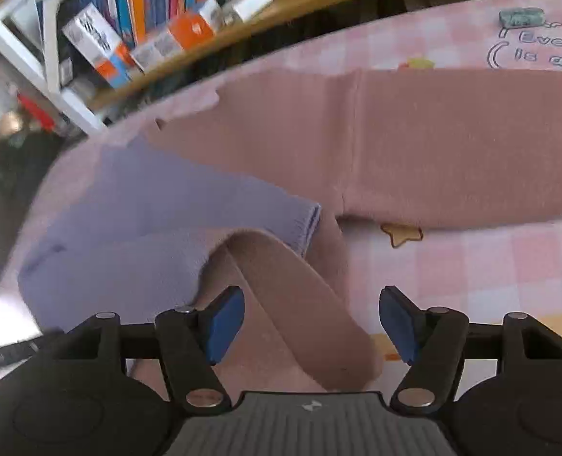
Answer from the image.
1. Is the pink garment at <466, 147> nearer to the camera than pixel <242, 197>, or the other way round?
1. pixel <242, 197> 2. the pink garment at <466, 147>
2. the pink garment at <466, 147>
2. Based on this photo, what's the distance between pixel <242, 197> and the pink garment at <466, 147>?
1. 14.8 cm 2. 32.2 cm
1. 14.8 cm
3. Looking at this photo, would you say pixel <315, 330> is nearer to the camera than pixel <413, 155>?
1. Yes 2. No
1. Yes
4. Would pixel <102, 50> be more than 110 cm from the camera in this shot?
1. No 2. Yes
1. No
